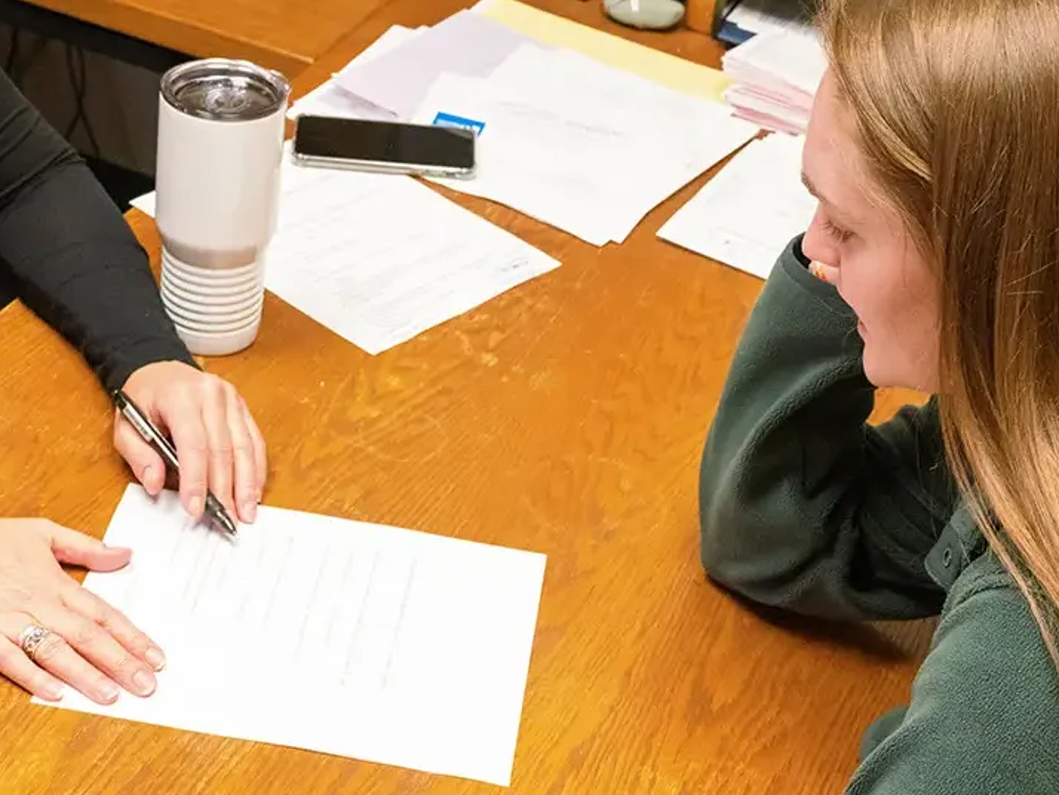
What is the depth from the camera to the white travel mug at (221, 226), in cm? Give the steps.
Opposite edges: (226, 59), (204, 355)
Real size across the view ≈ 20.9 cm
Apparent size = √((226 − 204)² + (355 − 59)²) = 297 px
Focal length ≈ 1550 px
Distance = focal length × real size ÷ apparent size = 1550 × 20.9 ÷ 297 = 109.1 cm
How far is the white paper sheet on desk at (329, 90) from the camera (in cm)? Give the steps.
Opposite edges: (290, 119), (409, 26)
Real size across the view ≈ 14.2 cm
Apparent size = √((409 − 290)² + (119 − 26)²) = 151 px
Distance = focal length × real size ÷ apparent size = 1550 × 14.2 ÷ 151 = 145.8 cm
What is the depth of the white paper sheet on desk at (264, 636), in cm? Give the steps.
Opposite edges: (85, 585), (529, 665)
Real size across the view ≈ 26.7 cm
Apparent size = √((529 − 85)² + (665 − 585)²) = 451 px
Distance = focal length × real size ÷ apparent size = 1550 × 26.7 ÷ 451 = 91.8 cm
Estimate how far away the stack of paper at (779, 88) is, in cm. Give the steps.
Opposite edges: (722, 65), (826, 65)
Real size across the view ≈ 10.6 cm
Apparent size = 826 − 722 = 104 px
Distance = focal length × real size ÷ apparent size = 1550 × 10.6 ÷ 104 = 158.0 cm
